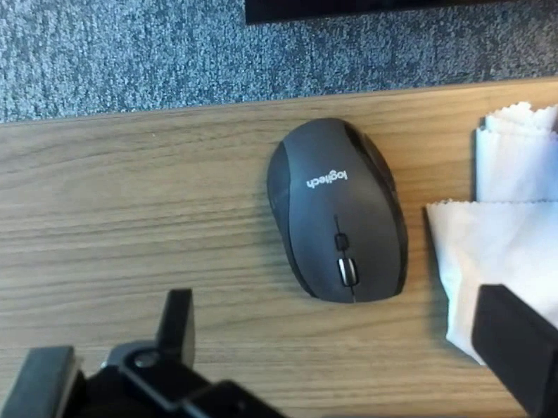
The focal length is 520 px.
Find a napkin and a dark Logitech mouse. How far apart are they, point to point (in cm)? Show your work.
Napkin: pixel (548, 248), depth ≈ 27.7 cm
Dark Logitech mouse: pixel (332, 190), depth ≈ 25.9 cm
Difference in the image plane ≈ 12.3 cm
Depth difference = 27.7 - 25.9 = 1.8 cm
Distance = √(difference in the image plane² + depth difference²) = √(12.3² + 1.8²) = 12.4 cm
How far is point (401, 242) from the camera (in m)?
0.258
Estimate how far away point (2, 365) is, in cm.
35.1
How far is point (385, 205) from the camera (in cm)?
25.5
